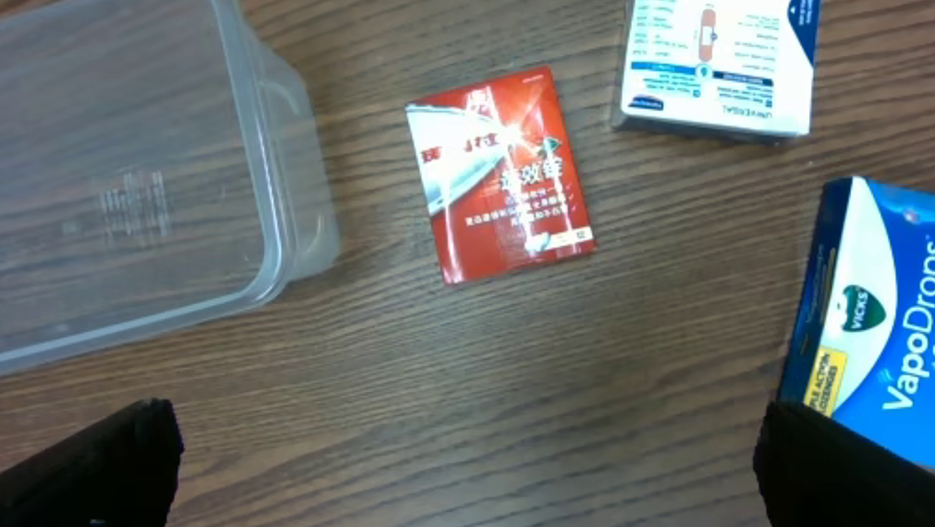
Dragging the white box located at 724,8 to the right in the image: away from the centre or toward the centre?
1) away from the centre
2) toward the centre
1) away from the centre
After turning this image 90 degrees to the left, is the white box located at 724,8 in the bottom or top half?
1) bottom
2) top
2) top
